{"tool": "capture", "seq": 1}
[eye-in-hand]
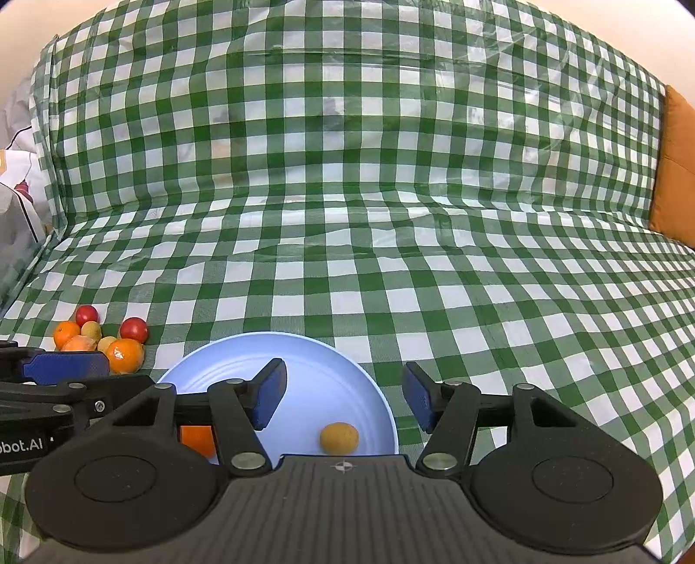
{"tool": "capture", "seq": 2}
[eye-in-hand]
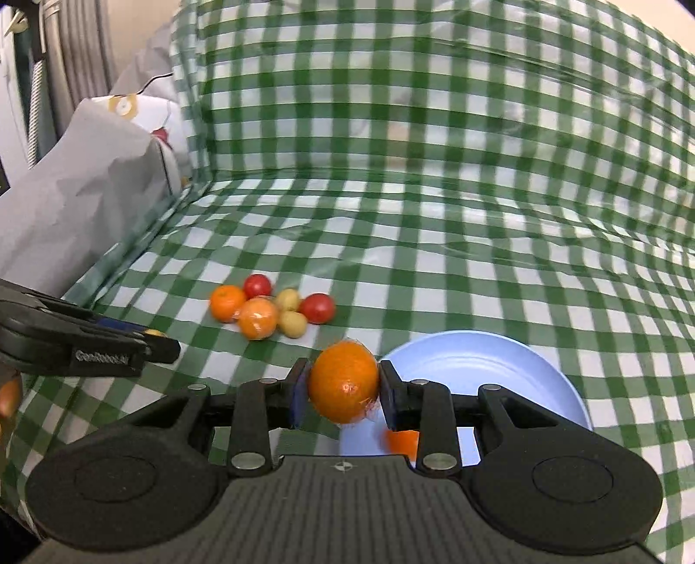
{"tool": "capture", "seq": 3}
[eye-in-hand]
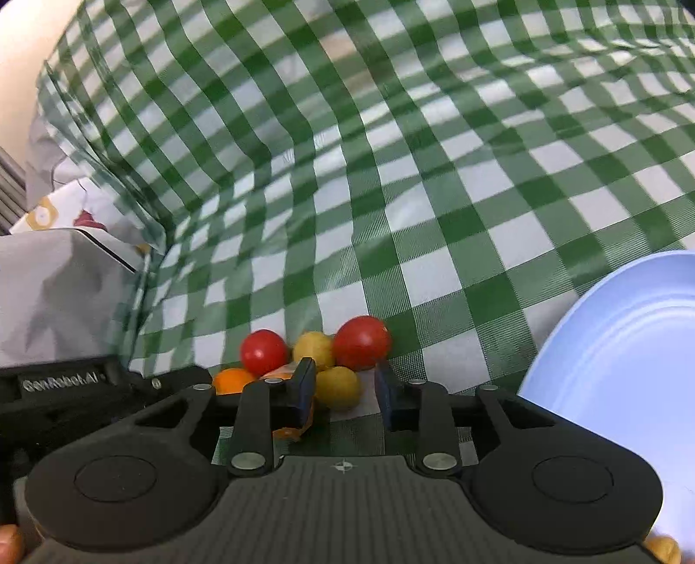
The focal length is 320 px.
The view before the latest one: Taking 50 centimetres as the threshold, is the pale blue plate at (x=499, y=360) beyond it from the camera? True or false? False
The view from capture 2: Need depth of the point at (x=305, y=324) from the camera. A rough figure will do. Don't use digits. Thirty-one centimetres
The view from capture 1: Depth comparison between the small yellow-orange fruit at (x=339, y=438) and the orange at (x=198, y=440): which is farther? The small yellow-orange fruit
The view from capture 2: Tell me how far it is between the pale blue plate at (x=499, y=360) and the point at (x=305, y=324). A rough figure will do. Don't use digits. Eighteen centimetres
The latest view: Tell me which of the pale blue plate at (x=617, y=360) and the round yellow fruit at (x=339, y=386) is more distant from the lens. The round yellow fruit
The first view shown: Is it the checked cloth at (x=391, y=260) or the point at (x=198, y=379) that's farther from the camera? The checked cloth at (x=391, y=260)
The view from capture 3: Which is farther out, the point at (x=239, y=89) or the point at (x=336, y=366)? The point at (x=239, y=89)
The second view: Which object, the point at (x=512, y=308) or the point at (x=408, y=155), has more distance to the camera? The point at (x=408, y=155)
